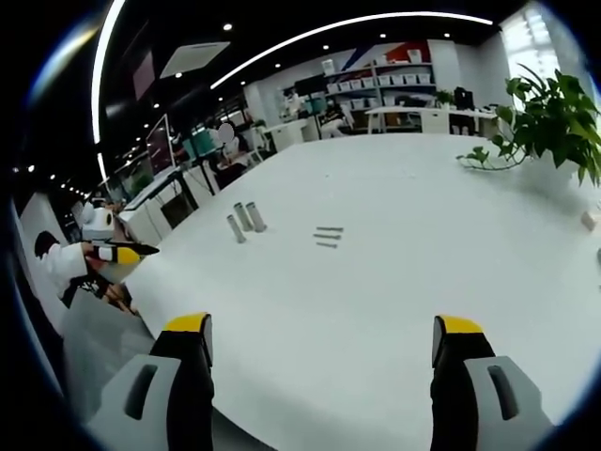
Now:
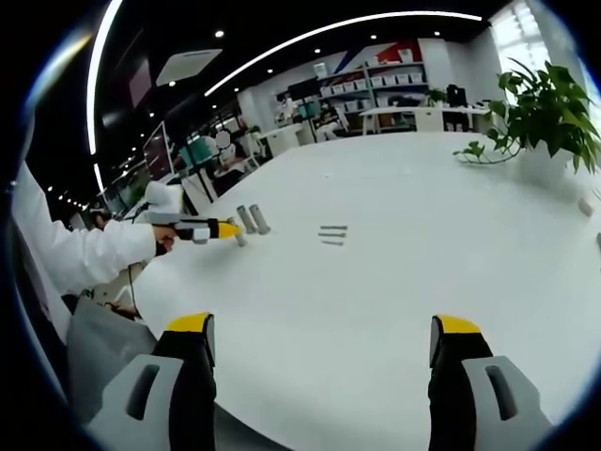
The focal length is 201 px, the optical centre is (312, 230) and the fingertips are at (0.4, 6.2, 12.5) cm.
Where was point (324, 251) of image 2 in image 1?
[320, 252]
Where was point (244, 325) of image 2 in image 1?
[238, 323]
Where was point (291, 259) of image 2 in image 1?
[286, 259]
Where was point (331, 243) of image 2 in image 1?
[326, 245]
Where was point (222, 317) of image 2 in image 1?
[217, 314]
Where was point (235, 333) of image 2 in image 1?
[229, 330]
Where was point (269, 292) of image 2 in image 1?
[262, 292]
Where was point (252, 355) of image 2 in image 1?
[244, 354]
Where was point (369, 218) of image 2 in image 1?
[367, 220]
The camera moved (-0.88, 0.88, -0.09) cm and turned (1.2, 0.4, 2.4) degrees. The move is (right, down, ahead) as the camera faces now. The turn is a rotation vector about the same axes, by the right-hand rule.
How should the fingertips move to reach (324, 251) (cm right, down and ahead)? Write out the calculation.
Same point in image 1: (320, 252)
Lens distortion: small
Corrected for the turn = (320, 252) rotated by (-1.2, -0.4, -2.4) degrees = (320, 256)
Shift in y = 256 − 251 = 5 px, too small to triangulate
Estimated depth ≈ 31.7 cm
Right of the camera = (x − centre x) × depth / focal length = (324 − 312) × 31.7 / 201 = 1.9 cm
Down from the camera = (y − centre y) × depth / focal length = (251 − 230) × 31.7 / 201 = 3.3 cm
Offset = (right, down, depth) − fingertips = (1.9, 3.3, 31.7) − (0.4, 6.2, 12.5) = (1.5, -2.9, 19.2) cm
Between the fingers? no
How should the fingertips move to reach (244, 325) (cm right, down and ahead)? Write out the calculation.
Same point in image 1: (238, 323)
Lens distortion: too large to triangulate
Estimated depth ≈ 23.7 cm
Right of the camera ≈ -9.0 cm
Down from the camera ≈ 12.7 cm
Offset = (right, down, depth) − fingertips = (-9.0, 12.7, 23.7) − (0.4, 6.2, 12.5) = (-9.4, 6.5, 11.2) cm
Between the fingers? no
